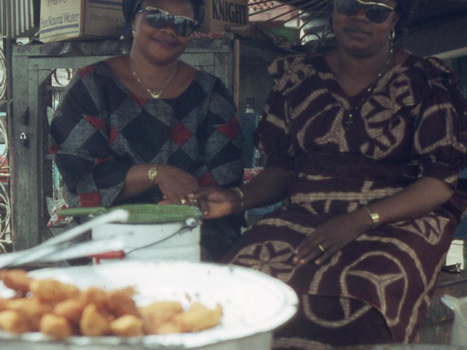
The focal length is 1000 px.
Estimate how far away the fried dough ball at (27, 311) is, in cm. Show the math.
Edge pixels: (7, 301), (38, 325)
Real size ≈ 5.3 cm
Size in the image = √((38 − 7)² + (325 − 301)²) = 39 px
Depth = focal length × real size / size in the image = 1000 × 5.3 / 39 = 135.9 cm
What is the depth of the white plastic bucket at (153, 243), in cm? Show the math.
Edge pixels: (92, 239), (200, 239)
Real size ≈ 21.8 cm
Size in the image = 200 − 92 = 108 px
Depth = focal length × real size / size in the image = 1000 × 21.8 / 108 = 201.9 cm
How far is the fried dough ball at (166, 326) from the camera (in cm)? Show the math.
Edge pixels: (152, 330), (182, 328)
Real size ≈ 3.9 cm
Size in the image = √((182 − 152)² + (330 − 328)²) = 30 px
Depth = focal length × real size / size in the image = 1000 × 3.9 / 30 = 130.0 cm
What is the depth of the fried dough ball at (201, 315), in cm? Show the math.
Edge pixels: (174, 321), (222, 310)
Real size ≈ 6.5 cm
Size in the image = √((222 − 174)² + (321 − 310)²) = 49 px
Depth = focal length × real size / size in the image = 1000 × 6.5 / 49 = 132.7 cm
